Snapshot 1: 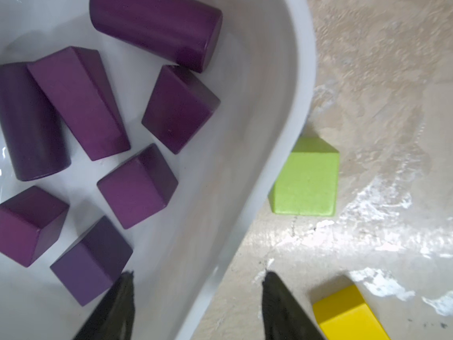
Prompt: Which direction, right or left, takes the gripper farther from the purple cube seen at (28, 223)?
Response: right

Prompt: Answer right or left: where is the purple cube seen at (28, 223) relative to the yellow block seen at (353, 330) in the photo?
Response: left

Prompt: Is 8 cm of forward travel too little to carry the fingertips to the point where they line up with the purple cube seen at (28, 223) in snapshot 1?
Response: No.

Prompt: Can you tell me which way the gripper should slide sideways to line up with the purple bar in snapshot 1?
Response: left

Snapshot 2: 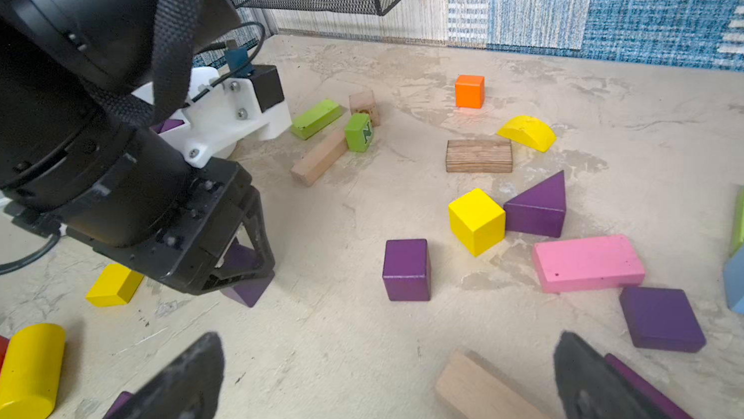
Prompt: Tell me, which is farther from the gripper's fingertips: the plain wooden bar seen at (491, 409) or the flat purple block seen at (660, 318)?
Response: flat purple block

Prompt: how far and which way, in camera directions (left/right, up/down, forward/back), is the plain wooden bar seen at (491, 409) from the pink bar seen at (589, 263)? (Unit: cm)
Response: 7.9 to the left, 5.8 down and 4.6 back

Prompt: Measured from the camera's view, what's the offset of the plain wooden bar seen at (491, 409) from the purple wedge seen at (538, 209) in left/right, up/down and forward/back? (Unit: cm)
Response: 5.5 to the left, 8.8 down and 6.8 back

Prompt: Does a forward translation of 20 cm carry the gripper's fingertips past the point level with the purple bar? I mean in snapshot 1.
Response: Yes.

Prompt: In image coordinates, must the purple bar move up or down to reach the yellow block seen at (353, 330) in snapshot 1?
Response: down

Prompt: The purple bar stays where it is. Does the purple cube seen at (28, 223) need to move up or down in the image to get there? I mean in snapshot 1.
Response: up

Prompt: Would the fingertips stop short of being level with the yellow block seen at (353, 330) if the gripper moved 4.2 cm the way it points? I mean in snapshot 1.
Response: No.

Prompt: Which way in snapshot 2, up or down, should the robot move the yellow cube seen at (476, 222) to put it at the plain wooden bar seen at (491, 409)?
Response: down

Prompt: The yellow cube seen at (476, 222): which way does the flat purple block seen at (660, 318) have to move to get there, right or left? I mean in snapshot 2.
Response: left

